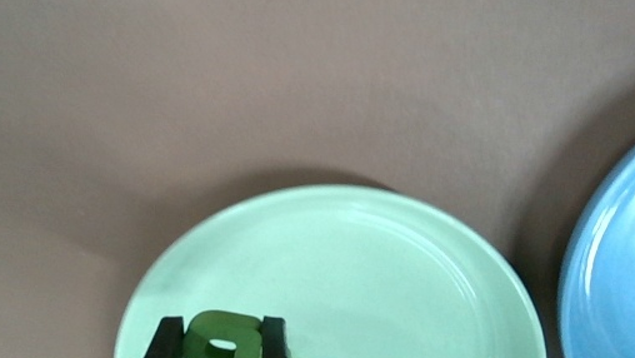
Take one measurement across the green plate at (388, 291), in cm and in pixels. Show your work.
Real size ≈ 17.5 cm
Edges: (162, 254), (546, 354)
Size in pixels = √((546 - 162)² + (354 - 254)²) = 397 px
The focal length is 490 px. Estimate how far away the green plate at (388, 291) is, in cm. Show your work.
Depth = focal length · real size / size in pixels = 490 · 17.5 / 397 = 21.6 cm
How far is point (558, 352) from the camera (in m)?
0.244
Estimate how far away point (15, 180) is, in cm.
23.4
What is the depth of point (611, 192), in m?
0.201
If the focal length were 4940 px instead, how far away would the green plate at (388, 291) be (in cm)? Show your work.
Depth = focal length · real size / size in pixels = 4940 · 17.5 / 397 = 217.8 cm
